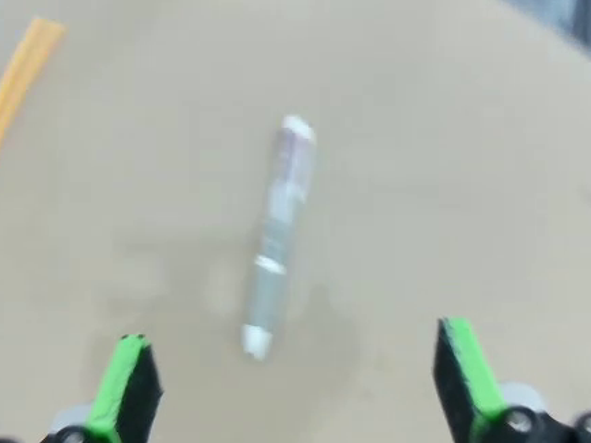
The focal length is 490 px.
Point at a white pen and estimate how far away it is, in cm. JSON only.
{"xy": [288, 193], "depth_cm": 28.6}
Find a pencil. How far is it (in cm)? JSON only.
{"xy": [44, 34], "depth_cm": 26.5}
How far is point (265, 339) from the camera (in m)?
0.280
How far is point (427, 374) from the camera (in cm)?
30.4
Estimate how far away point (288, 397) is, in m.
0.280
